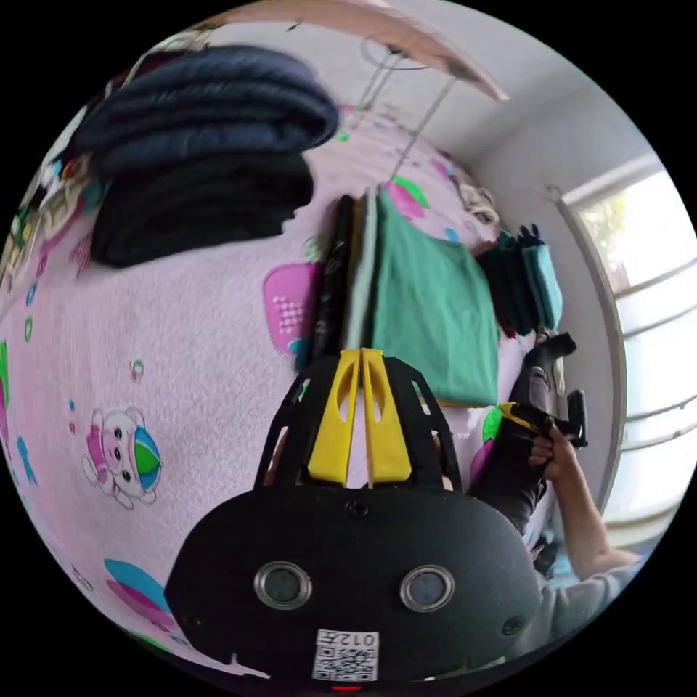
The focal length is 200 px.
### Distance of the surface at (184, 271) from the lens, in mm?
247 mm.

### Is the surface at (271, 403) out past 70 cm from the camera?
No.

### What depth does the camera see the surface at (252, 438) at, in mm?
255 mm.

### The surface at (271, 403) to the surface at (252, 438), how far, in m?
0.059 m.

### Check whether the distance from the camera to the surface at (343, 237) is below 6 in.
No.

